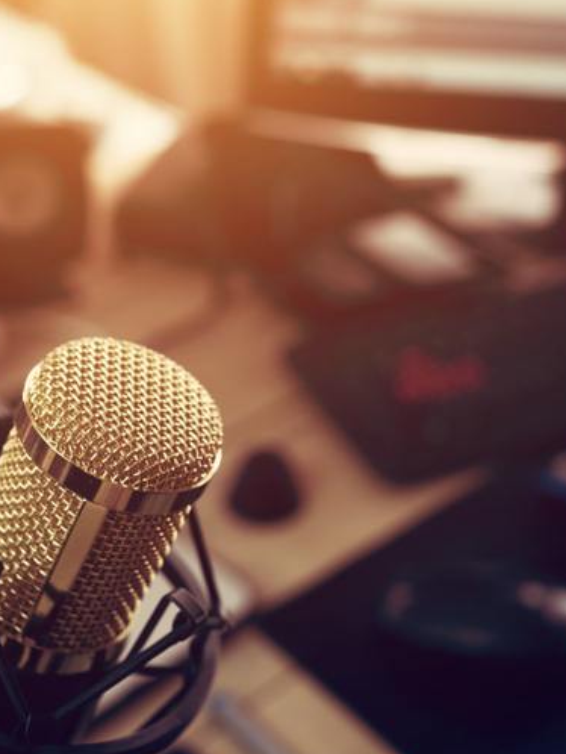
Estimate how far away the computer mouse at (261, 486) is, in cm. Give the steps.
Endpoints: (266, 447), (266, 526)
True span ≈ 5.4 cm
Apparent span = 526 − 447 = 79 px
Focal length ≈ 1160 px
Distance from the camera = focal length × true span / apparent span = 1160 × 5.4 / 79 = 79.3 cm
